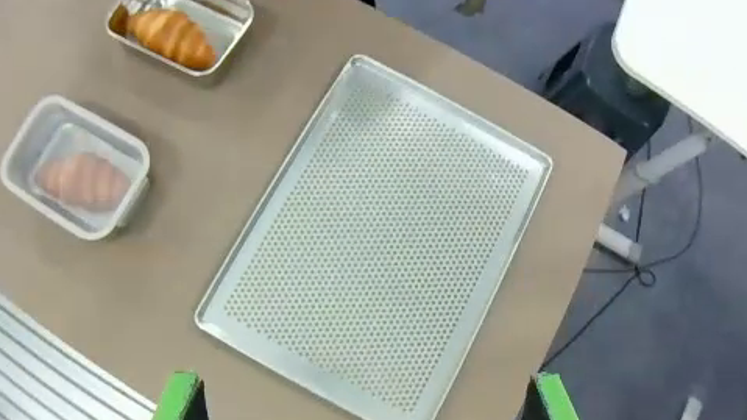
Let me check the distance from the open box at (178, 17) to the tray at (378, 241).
~39.5 cm
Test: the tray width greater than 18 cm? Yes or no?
yes
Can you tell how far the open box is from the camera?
~68.6 cm
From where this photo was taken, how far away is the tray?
~68.8 cm
